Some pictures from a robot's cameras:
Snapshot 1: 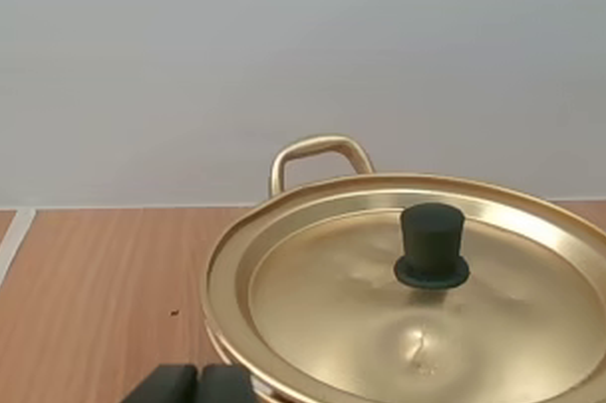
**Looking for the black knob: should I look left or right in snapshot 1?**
right

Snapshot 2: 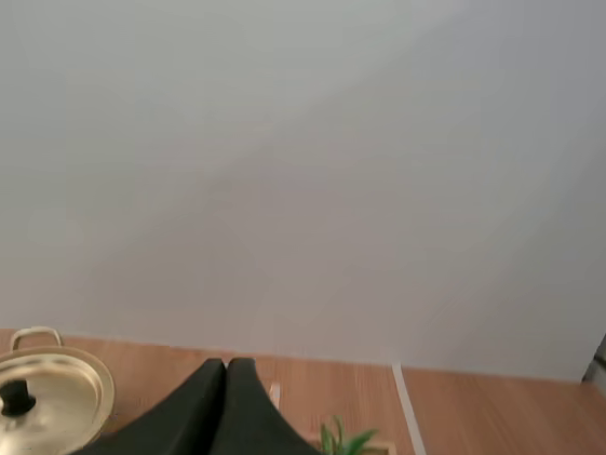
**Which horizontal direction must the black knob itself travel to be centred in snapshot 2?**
right

